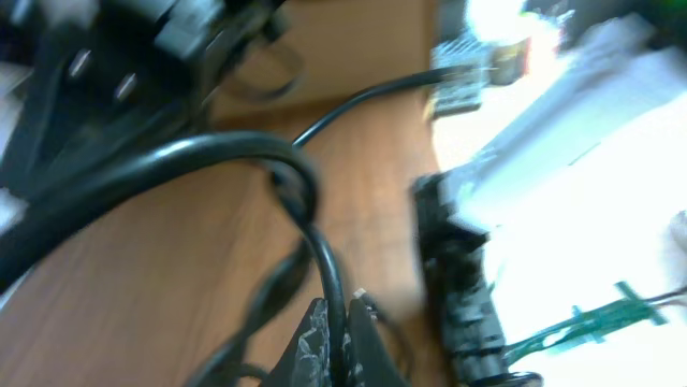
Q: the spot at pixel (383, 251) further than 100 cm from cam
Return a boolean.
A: False
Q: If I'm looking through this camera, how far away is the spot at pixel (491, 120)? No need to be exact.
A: Roughly 84 in.
